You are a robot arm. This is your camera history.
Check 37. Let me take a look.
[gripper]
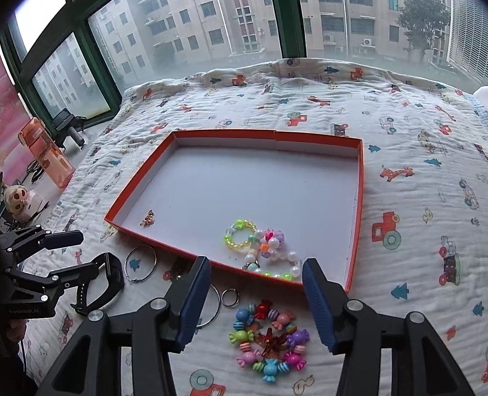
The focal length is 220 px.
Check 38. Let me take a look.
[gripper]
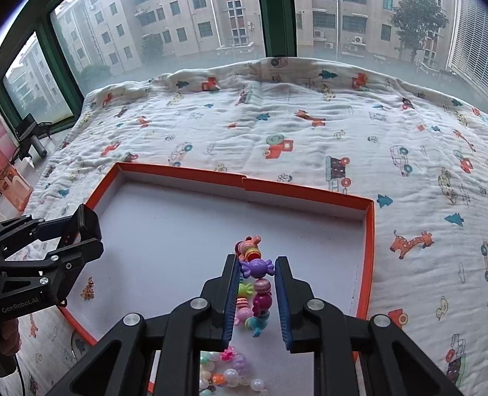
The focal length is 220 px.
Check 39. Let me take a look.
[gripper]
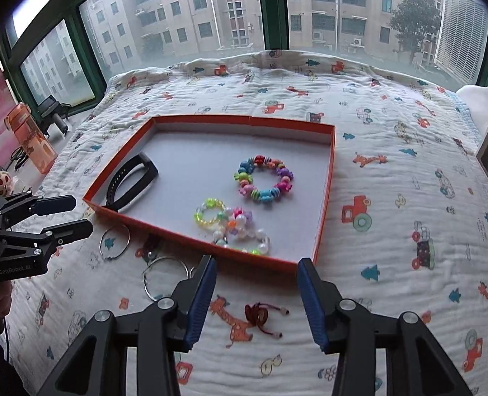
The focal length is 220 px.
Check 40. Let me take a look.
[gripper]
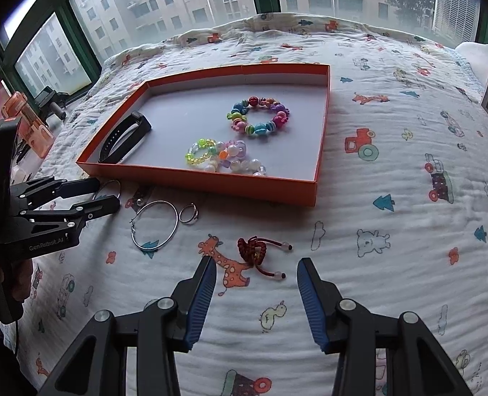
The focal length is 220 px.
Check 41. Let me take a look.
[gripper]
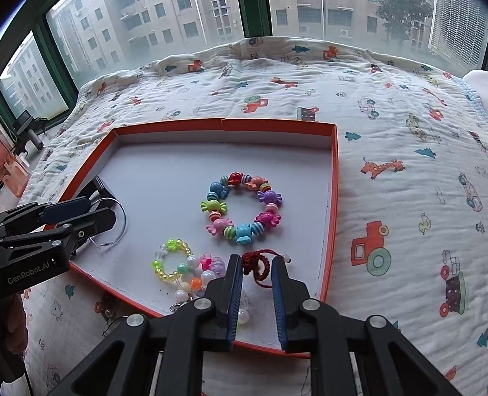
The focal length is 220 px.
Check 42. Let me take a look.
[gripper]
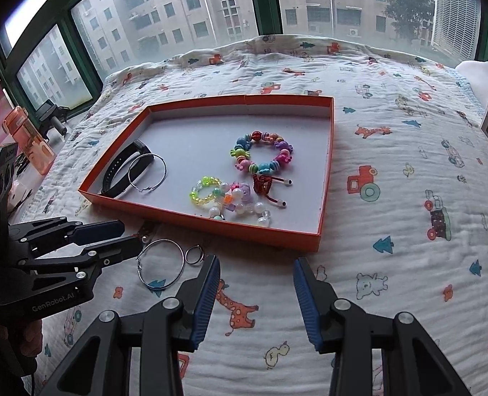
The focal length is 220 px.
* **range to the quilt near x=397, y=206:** 16.7 cm.
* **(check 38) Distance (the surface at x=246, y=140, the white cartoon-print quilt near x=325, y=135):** 10.2 cm.
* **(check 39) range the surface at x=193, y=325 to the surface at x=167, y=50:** 65.9 cm.
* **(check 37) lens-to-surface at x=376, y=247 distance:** 18.5 cm.
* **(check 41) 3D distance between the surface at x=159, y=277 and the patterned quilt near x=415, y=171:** 26.0 cm.
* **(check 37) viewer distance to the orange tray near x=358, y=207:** 19.2 cm.
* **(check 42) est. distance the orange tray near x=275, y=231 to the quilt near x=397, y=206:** 12.3 cm.
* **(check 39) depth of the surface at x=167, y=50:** 49.5 cm.
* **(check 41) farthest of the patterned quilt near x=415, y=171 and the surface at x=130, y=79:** The surface at x=130, y=79.
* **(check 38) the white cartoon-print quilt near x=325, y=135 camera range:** 26.0 cm.
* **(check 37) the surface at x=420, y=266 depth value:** 15.6 cm.
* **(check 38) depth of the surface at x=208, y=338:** 6.1 cm.
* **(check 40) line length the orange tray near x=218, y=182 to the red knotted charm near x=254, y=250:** 5.6 cm.
